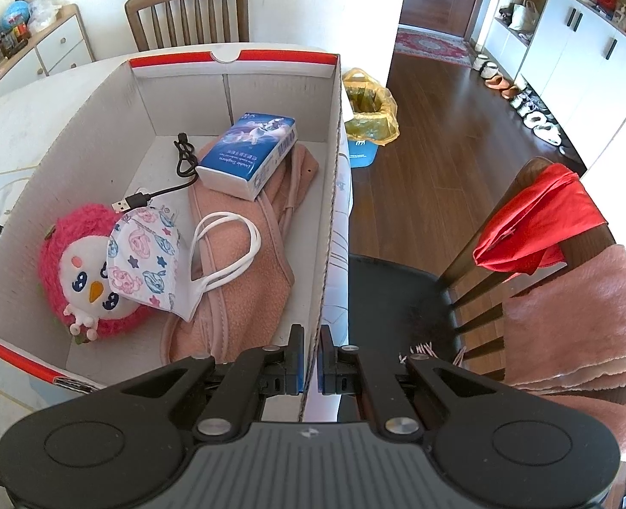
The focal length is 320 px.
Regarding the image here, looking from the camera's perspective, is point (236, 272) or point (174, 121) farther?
point (174, 121)

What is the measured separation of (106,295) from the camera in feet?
0.558

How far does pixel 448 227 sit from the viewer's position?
1160 mm

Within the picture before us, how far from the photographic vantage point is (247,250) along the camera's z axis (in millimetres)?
209

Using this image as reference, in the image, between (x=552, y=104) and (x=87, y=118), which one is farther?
(x=552, y=104)

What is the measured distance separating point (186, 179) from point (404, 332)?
49.0 centimetres

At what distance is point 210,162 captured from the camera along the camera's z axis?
22.5cm

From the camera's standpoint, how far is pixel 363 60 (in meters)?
1.100

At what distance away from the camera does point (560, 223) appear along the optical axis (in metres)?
0.295

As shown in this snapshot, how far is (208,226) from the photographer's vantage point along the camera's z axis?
0.211m

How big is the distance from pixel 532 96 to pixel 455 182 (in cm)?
121.4

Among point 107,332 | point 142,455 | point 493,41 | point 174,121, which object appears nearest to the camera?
point 142,455

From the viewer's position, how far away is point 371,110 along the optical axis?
1159 millimetres

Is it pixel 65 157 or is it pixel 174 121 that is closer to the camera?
pixel 65 157

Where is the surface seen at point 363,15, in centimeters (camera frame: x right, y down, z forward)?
(18.8, -87.7, 92.1)

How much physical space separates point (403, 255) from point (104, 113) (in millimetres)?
1016

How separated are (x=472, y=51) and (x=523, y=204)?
2607 millimetres

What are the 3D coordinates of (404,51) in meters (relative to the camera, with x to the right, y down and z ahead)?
(0.670, -1.474, 1.916)

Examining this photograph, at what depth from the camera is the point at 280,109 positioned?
0.281 m

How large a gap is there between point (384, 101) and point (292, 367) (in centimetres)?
120.0

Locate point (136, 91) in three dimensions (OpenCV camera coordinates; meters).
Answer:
(-0.178, -0.164, 0.255)

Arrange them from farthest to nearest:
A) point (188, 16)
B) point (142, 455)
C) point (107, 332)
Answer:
point (188, 16), point (107, 332), point (142, 455)

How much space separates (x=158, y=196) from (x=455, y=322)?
1.933ft
